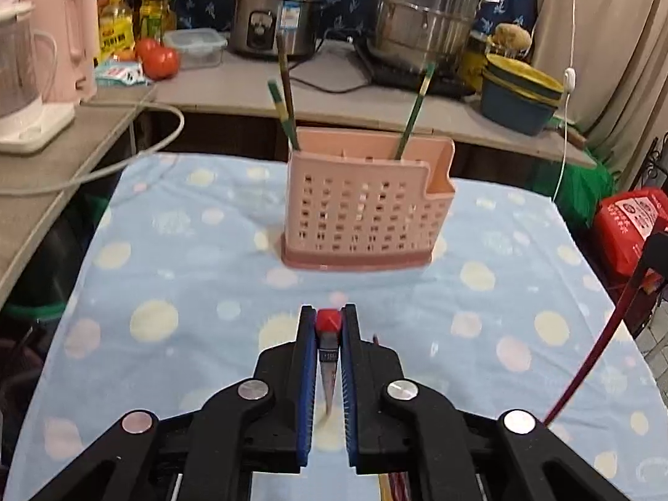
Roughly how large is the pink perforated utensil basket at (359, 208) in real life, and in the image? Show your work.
Real size ≈ 16.0 cm
Edges: (365, 270), (374, 132)
Apparent size = sqrt((374 - 365)^2 + (270 - 132)^2) = 138 px
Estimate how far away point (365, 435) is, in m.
0.069
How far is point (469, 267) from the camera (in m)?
0.468
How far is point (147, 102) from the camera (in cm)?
58.7
